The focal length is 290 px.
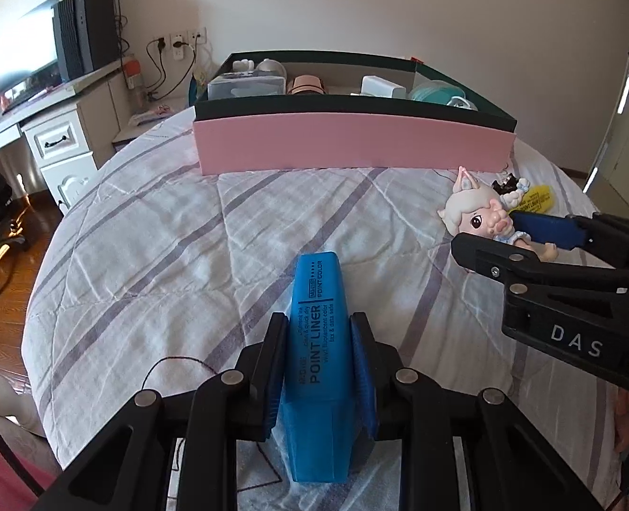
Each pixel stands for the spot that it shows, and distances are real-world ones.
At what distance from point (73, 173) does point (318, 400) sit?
1.167 metres

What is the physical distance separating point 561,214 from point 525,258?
7.19 inches

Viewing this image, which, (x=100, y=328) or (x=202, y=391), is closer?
(x=202, y=391)

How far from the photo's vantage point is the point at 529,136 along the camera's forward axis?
1.594 m

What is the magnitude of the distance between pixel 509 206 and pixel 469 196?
0.087ft

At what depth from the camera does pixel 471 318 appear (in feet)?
0.423

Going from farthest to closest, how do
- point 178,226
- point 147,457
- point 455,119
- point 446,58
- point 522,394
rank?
1. point 446,58
2. point 455,119
3. point 178,226
4. point 522,394
5. point 147,457

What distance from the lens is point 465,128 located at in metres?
0.202

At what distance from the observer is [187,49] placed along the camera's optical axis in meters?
0.962

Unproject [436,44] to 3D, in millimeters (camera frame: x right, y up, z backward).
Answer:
(633, 1085, -1116)

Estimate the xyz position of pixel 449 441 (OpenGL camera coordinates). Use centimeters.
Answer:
(3.0, -4.2, -5.0)

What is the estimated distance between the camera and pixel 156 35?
874mm

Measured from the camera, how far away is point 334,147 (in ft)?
0.675

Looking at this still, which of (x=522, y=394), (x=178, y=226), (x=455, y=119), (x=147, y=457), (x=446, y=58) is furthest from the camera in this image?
(x=446, y=58)

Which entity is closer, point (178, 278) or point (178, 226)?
point (178, 278)

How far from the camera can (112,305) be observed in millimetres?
119

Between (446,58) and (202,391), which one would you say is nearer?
(202,391)

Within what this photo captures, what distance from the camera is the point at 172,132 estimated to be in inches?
10.00

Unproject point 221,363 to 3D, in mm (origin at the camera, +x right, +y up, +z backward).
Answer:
(-37, -44, -108)

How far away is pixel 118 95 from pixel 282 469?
1320 mm

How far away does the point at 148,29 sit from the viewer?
83.6cm

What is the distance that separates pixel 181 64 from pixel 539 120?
2.330 metres

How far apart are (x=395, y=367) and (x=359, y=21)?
1457 millimetres
